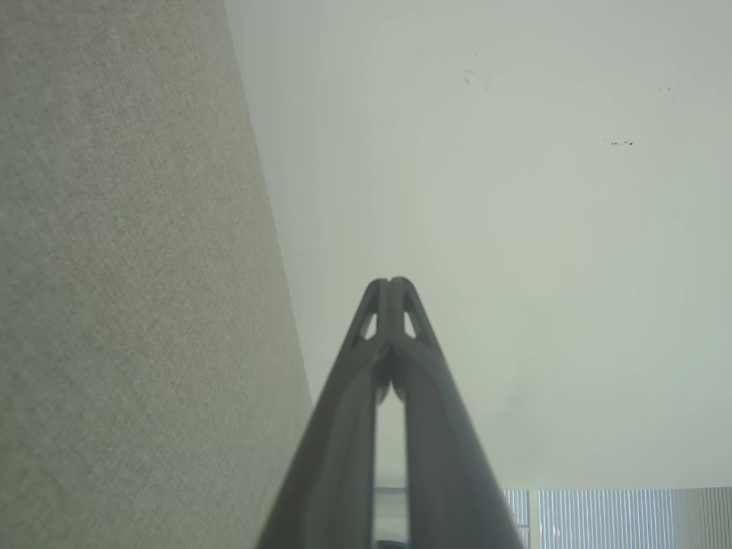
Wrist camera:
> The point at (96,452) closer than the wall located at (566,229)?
Yes
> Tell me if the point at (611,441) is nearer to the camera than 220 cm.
Yes
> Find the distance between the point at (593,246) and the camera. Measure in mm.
I'd say 614 mm.
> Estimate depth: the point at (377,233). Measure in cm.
It's about 68 cm away.
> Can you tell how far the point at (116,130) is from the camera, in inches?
The camera is 7 in from the point at (116,130).
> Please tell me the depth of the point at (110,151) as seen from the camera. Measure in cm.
Maybe 18 cm.
